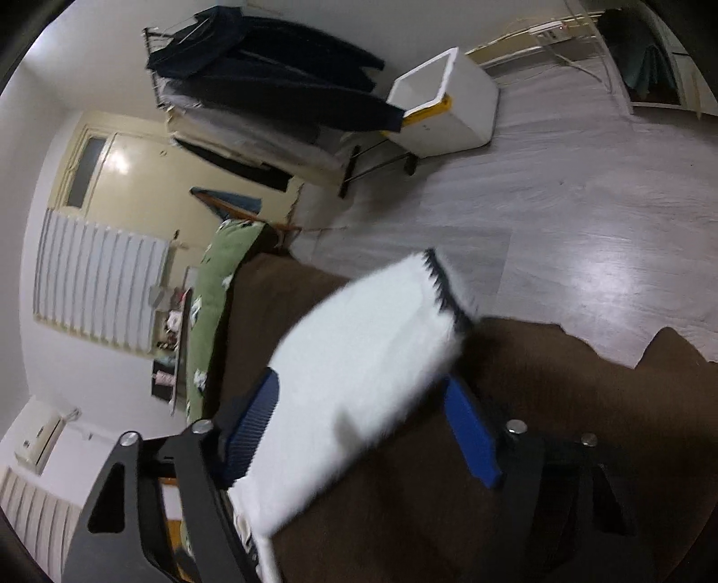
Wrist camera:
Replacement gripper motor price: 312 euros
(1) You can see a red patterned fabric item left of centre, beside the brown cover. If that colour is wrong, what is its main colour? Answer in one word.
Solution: Green
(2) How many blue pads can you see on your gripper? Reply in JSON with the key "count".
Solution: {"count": 2}
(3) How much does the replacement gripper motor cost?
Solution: 312 euros
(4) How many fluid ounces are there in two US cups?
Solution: 16 fluid ounces
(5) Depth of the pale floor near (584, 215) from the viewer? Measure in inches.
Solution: About 15.9 inches.
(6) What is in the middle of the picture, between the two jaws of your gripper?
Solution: A white fluffy cloth with dark edging
